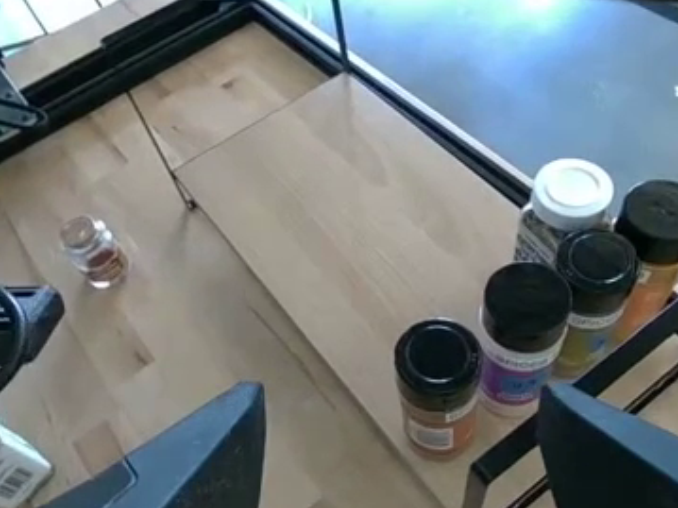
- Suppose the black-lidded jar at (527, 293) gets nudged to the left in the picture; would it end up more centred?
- Yes
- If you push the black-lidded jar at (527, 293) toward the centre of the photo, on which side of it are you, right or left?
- Right
